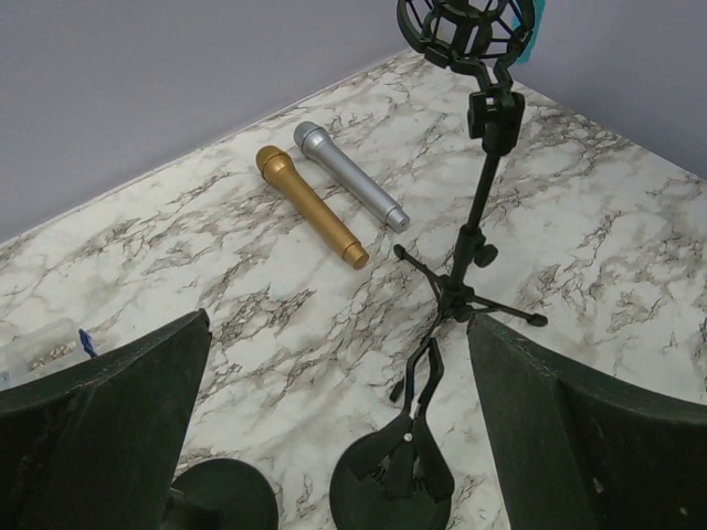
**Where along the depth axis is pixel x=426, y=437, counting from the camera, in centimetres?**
20.9 cm

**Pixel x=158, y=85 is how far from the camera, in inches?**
23.3 in

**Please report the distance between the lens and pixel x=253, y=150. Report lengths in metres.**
0.680 m

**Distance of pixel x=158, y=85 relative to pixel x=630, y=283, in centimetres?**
67.1 cm

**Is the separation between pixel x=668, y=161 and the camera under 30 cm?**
Nope

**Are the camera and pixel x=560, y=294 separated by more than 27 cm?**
Yep

